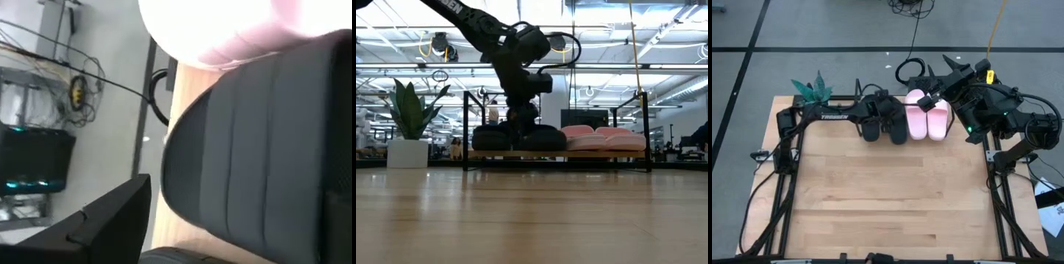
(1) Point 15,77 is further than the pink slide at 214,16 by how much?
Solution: 209.2 centimetres
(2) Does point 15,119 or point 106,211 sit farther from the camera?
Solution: Point 15,119
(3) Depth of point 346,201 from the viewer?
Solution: 7.5 centimetres
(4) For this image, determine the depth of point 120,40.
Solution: 192.6 centimetres
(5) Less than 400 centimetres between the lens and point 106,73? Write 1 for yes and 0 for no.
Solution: 1
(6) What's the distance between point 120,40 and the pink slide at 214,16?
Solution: 190.3 centimetres
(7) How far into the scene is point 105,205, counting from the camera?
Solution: 7.8 centimetres
